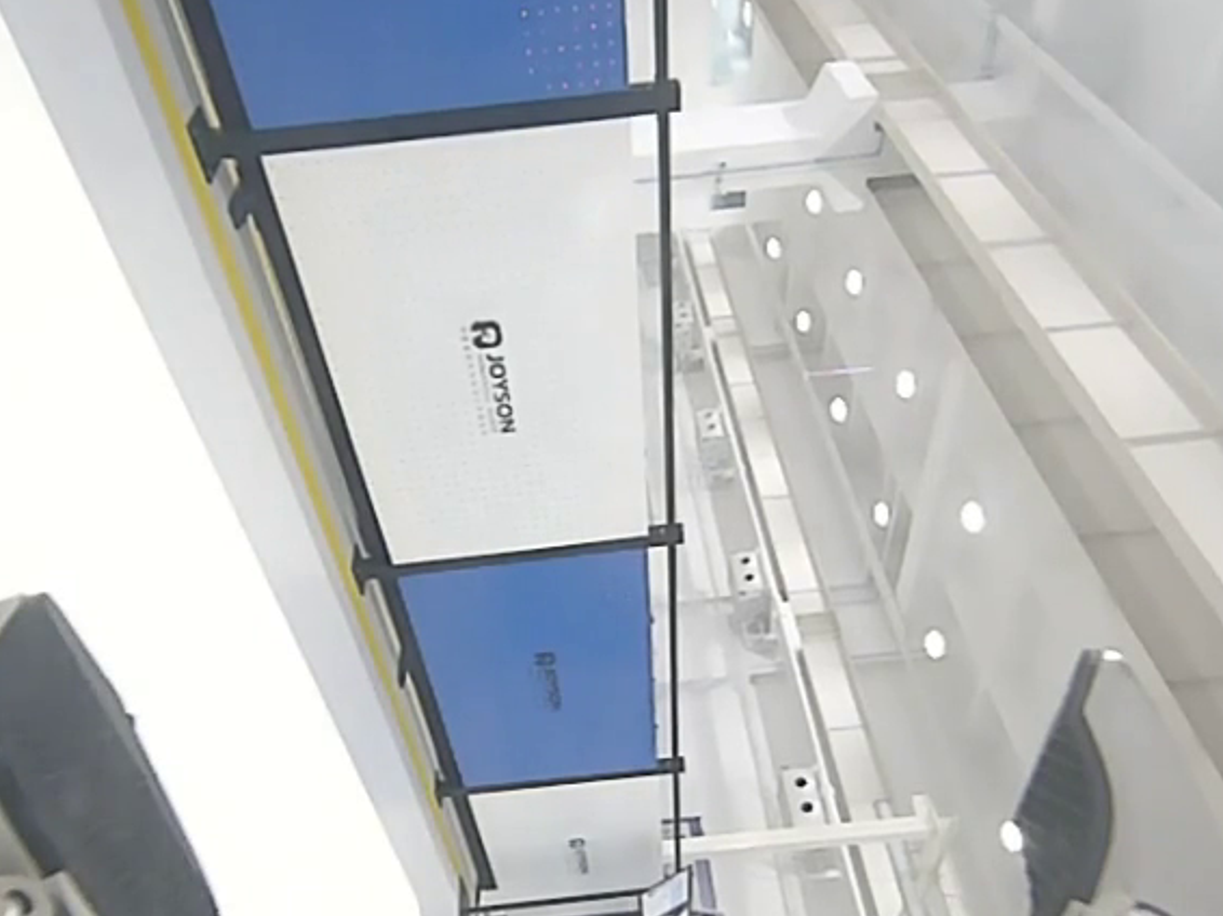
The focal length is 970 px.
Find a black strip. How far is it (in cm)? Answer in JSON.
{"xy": [632, 100], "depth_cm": 214.5}
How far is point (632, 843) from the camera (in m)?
3.899
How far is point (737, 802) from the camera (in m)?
5.479
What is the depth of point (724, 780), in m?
5.532
